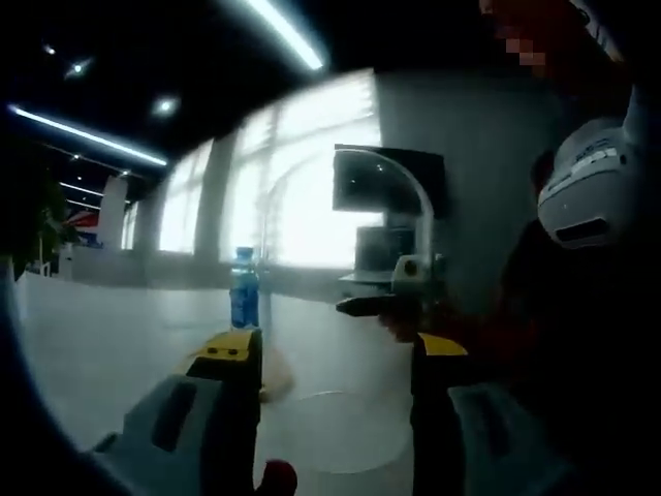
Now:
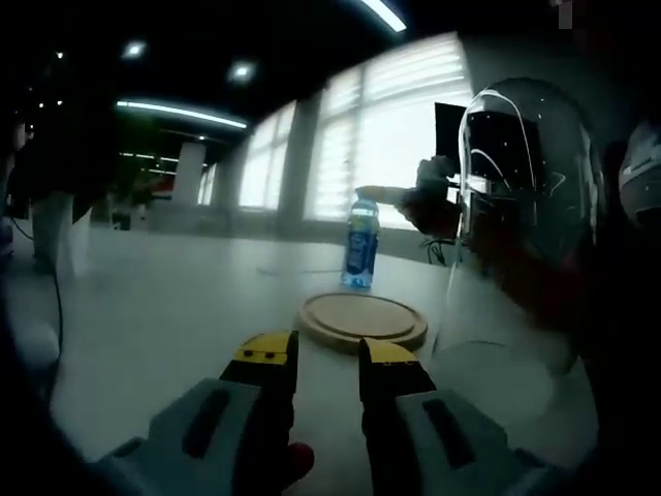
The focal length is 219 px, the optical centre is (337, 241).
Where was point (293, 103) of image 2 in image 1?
[211, 142]
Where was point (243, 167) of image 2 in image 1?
[162, 207]
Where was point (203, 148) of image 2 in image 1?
[126, 183]
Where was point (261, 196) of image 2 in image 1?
[179, 239]
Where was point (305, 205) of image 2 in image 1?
[220, 247]
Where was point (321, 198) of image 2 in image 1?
[235, 241]
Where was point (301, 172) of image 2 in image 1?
[215, 213]
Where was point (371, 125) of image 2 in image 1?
[282, 165]
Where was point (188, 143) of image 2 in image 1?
[112, 177]
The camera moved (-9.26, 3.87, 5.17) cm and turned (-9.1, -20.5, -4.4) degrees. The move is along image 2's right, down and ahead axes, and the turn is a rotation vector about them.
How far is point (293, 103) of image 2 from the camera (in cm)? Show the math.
Match in image 1: (211, 142)
Lens distortion: too large to triangulate
Depth by eye ≈ 286.0 cm
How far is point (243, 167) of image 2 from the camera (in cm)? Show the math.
Match in image 1: (162, 207)
Lens distortion: too large to triangulate
Depth by eye ≈ 396.5 cm
